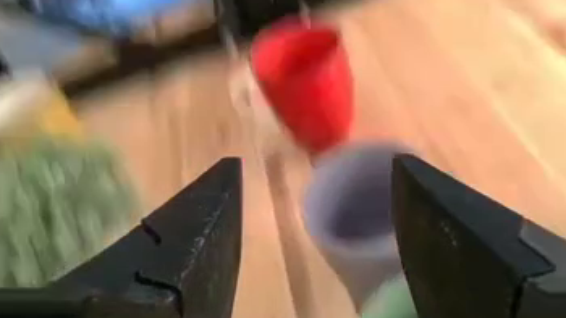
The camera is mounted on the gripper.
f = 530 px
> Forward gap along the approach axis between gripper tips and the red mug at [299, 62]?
0.372 metres.
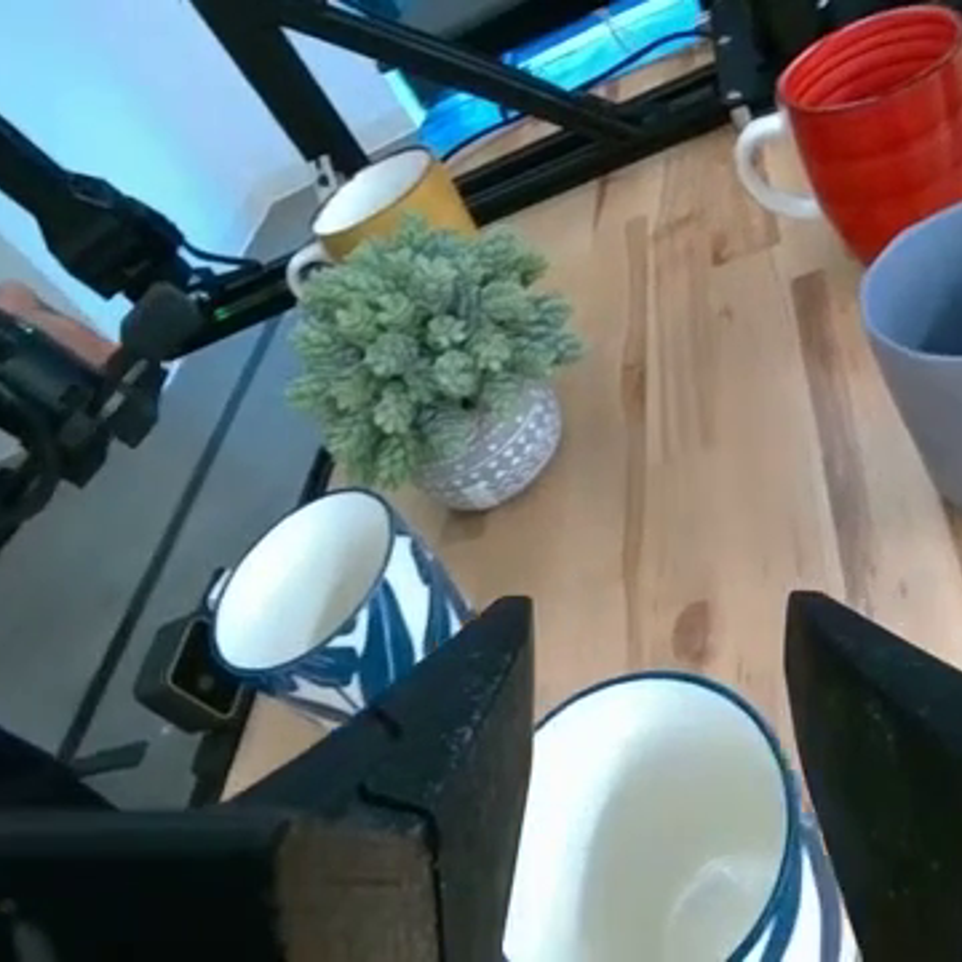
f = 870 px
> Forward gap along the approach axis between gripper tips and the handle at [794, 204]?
0.388 metres.
